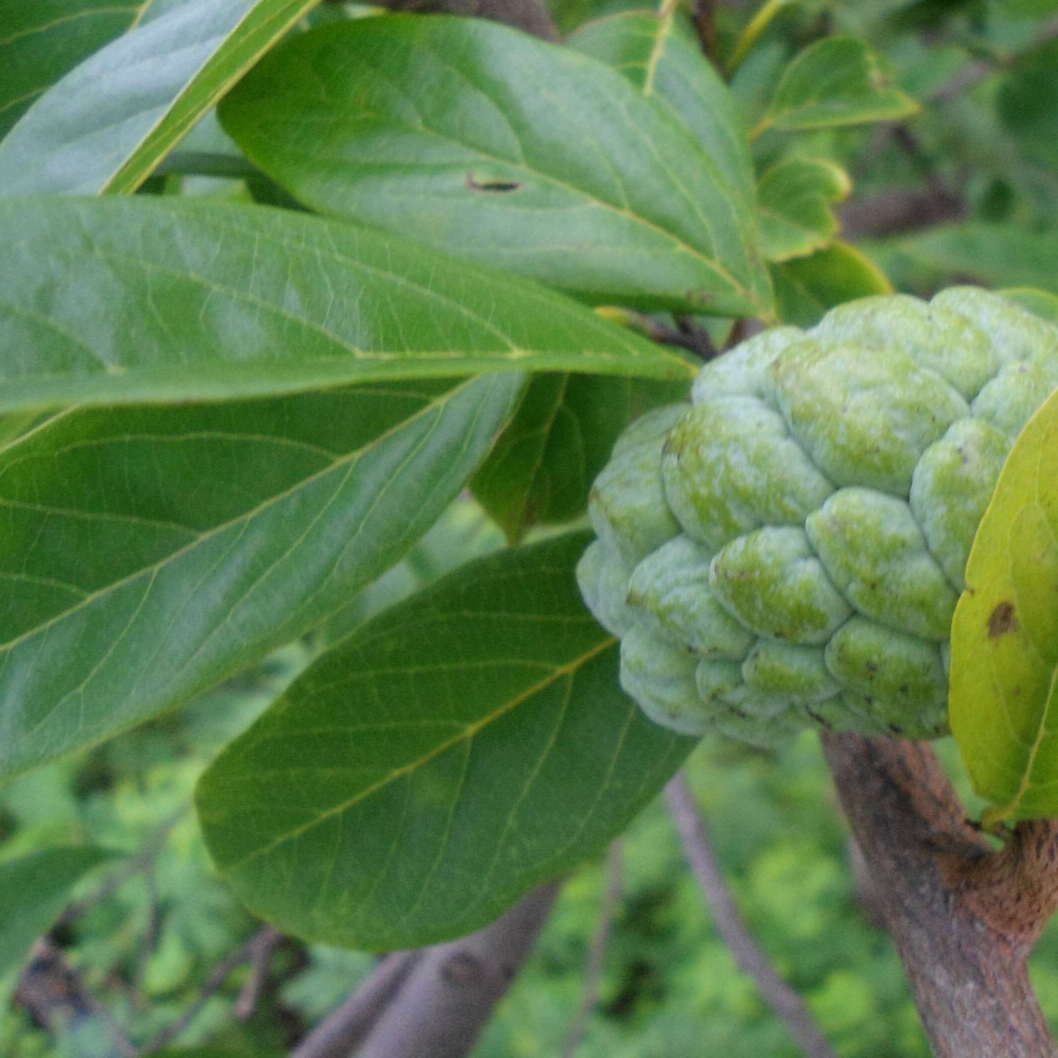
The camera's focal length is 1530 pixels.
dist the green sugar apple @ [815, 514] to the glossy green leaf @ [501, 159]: 0.077 metres
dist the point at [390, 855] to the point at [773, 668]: 0.080 metres
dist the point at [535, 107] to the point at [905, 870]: 0.126 metres
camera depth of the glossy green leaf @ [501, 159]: 0.230 metres
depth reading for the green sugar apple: 0.196 metres
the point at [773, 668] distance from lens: 0.203 metres
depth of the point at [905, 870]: 0.222 metres
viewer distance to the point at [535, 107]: 0.232 metres
